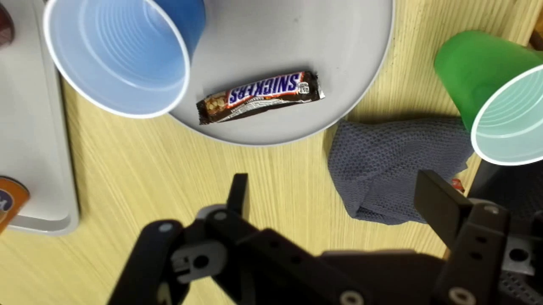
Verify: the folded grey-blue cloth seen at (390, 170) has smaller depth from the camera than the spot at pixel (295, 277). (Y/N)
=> N.
